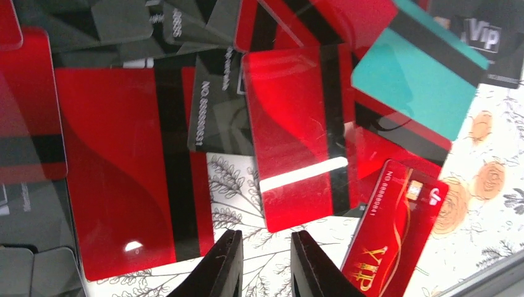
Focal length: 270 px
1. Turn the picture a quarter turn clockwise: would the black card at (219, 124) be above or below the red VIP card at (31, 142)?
below
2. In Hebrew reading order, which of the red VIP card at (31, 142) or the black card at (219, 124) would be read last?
the red VIP card
